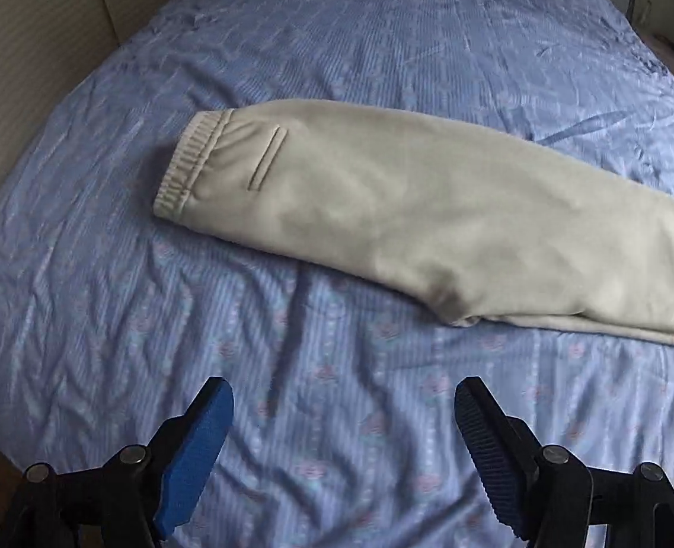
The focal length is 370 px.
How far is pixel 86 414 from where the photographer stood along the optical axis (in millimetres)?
292

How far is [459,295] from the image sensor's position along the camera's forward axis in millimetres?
311

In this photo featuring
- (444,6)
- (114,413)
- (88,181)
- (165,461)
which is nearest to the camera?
(165,461)

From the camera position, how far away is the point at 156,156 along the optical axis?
438 millimetres

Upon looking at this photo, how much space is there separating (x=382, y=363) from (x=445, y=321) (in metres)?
0.07

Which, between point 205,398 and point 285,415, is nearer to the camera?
point 205,398

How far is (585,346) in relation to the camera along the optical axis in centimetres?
30.8

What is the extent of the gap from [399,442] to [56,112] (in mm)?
854

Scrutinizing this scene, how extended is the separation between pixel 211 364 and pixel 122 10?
1724mm

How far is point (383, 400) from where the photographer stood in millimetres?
300

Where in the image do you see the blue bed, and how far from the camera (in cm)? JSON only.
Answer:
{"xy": [288, 370], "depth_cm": 31.4}

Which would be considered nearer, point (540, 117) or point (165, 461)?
point (165, 461)

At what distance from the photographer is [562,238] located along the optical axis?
34.8cm

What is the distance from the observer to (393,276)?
32.7 centimetres

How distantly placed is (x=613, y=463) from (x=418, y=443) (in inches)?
8.50

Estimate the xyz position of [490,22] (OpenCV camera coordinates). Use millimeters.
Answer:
(335, -560, 618)

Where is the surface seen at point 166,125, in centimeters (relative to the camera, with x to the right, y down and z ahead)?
(-25.2, -22.1, 46.7)

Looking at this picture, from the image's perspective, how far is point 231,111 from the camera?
1.338 feet
